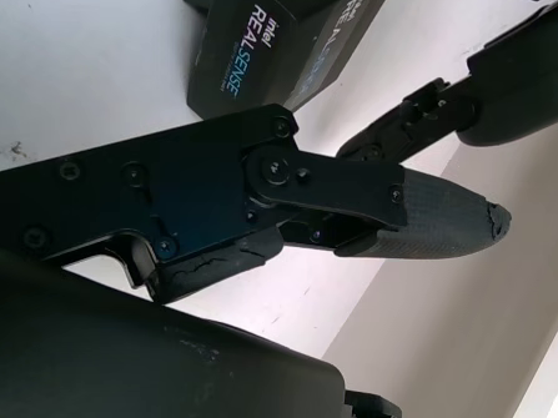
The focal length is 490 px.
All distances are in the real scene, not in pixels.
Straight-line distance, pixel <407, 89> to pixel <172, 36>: 32.9 cm.
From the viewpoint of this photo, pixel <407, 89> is 51.5 cm away.
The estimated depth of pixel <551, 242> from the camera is 81.7 cm.
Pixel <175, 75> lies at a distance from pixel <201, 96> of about 1.6 cm.
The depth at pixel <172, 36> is 24.7 cm.
